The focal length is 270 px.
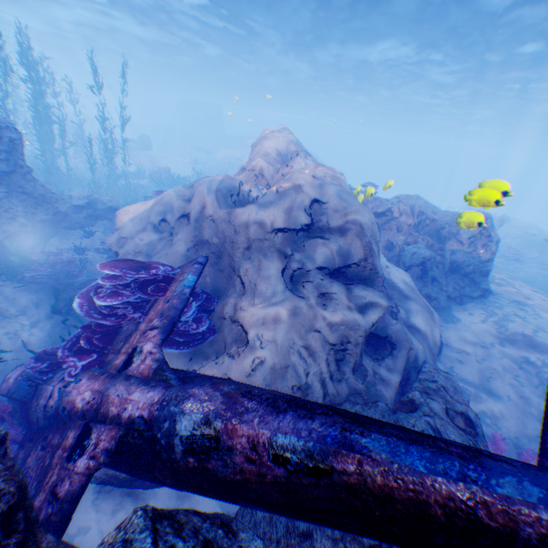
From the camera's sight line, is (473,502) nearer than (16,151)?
Yes

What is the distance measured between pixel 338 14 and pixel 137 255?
19405 mm

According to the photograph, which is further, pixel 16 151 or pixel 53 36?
pixel 53 36

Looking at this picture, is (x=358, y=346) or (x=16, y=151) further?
(x=16, y=151)

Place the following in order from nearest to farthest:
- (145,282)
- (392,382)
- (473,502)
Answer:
(473,502)
(145,282)
(392,382)

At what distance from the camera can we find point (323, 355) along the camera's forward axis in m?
4.76

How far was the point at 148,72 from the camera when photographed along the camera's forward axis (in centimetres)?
4034

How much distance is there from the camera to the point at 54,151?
16.4 metres

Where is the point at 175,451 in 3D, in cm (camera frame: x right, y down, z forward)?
(-84, 153, 236)

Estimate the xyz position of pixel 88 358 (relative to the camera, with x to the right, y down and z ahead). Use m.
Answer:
(-2.92, 1.33, 4.32)

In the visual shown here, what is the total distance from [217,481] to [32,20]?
4225 cm

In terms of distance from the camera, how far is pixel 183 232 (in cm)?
687

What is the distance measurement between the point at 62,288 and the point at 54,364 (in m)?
4.42

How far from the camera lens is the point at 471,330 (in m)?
8.65

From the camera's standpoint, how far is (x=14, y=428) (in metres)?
4.98

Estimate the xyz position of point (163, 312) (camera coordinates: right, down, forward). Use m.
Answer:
(-1.66, 0.58, 4.10)

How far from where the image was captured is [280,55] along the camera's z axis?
24.9 meters

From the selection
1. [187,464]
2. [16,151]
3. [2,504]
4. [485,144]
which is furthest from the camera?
[485,144]

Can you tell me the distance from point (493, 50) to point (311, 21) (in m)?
12.0

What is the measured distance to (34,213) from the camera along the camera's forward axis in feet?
26.1

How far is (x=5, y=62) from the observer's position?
479 inches

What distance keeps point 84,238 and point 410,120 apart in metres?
50.6

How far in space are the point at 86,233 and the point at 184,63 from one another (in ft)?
108
